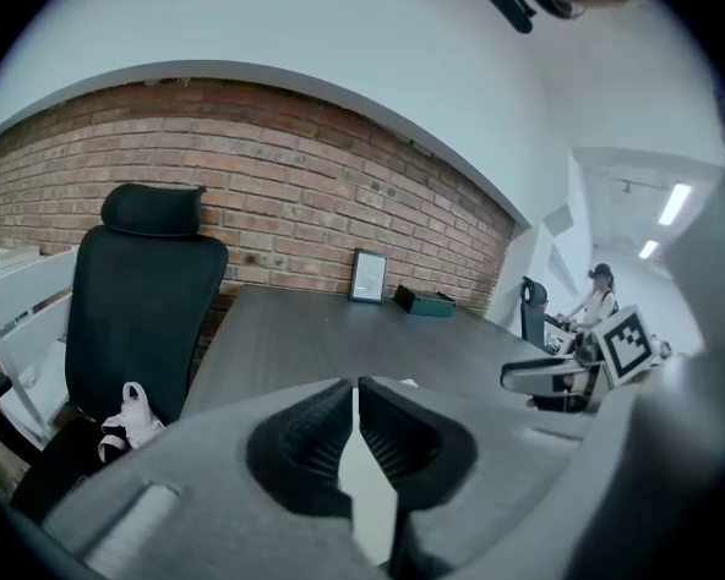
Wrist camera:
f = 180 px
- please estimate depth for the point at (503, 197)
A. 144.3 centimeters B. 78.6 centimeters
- B. 78.6 centimeters
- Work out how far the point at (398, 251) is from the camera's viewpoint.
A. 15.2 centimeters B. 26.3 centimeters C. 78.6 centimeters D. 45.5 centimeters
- C. 78.6 centimeters
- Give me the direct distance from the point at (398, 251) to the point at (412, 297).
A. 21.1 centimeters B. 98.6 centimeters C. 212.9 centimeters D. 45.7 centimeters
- A. 21.1 centimeters
